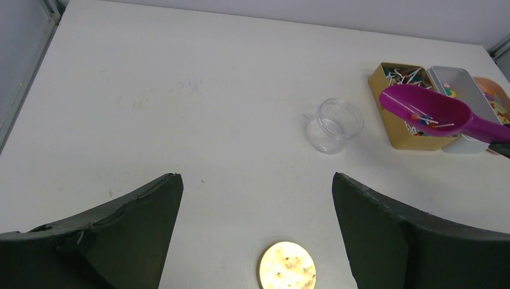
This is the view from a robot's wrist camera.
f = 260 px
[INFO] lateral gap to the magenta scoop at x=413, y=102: right by 0.23 metres
